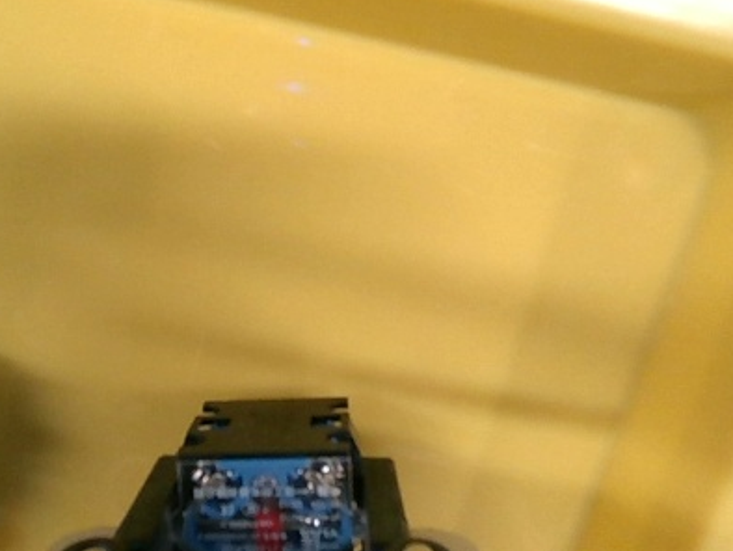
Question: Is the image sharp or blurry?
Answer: Somewhat blurry

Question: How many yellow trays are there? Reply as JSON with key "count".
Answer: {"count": 1}

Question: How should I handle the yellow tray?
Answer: Hold it by its rim and keep it level so nothing slides out.

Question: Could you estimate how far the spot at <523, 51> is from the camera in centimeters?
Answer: Approx. 14.0 centimetres

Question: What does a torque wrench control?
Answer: How tightly a fastener is turned

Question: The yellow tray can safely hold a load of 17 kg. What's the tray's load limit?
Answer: 17 kg

